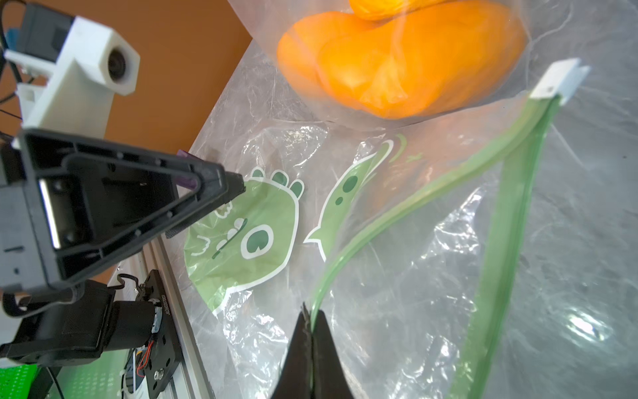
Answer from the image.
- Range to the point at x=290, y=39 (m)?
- approximately 0.228 metres
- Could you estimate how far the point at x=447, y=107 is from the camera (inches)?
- approximately 6.9 inches
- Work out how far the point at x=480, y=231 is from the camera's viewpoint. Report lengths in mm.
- approximately 162 millimetres
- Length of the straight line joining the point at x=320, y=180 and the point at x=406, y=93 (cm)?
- approximately 13.0 centimetres
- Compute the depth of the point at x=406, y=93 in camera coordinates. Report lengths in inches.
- approximately 6.4 inches
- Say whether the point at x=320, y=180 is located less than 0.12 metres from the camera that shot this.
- no
